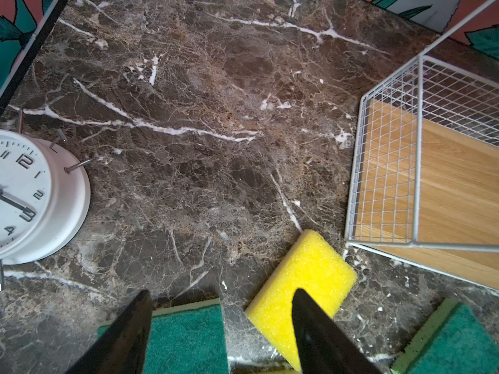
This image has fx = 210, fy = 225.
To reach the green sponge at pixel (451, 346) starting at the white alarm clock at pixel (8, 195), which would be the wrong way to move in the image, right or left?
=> left
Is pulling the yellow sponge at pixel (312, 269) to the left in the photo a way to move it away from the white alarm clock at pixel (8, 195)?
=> no
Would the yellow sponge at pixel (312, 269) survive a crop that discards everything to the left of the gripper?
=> yes
